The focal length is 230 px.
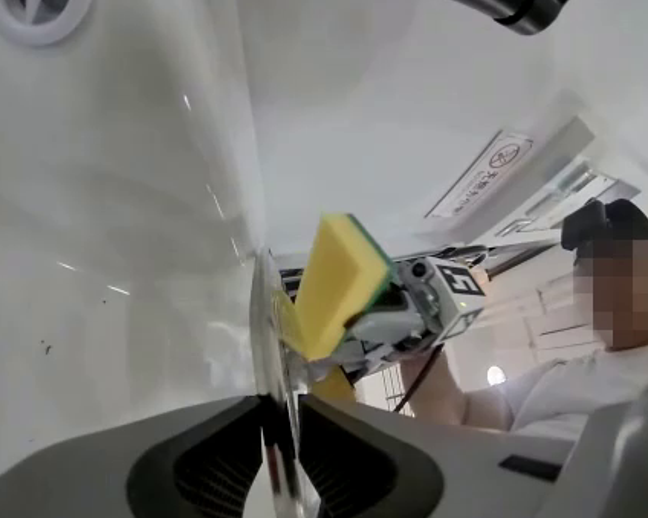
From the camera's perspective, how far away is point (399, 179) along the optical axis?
0.362 meters

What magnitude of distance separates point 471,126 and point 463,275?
0.209 metres

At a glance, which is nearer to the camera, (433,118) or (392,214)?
(433,118)

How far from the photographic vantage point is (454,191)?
0.445m

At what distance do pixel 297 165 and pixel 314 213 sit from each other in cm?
10.9

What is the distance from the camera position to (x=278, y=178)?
0.280m

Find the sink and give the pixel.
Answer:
(17, 269)

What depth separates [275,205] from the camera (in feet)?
1.068

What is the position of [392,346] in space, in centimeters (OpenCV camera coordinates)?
(8.4, 10.3, 27.0)

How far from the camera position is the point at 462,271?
11.21 inches

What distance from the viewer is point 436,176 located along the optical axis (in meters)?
0.381

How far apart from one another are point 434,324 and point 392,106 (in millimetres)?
238

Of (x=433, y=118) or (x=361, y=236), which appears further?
(x=433, y=118)

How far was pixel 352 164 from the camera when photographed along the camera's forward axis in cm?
29.9

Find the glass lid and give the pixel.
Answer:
(262, 330)

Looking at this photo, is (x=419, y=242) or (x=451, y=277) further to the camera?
(x=419, y=242)

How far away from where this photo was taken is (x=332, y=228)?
0.192 metres

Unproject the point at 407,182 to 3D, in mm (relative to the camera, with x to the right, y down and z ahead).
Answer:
(137, -124, 373)

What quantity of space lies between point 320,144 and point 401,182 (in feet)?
0.563
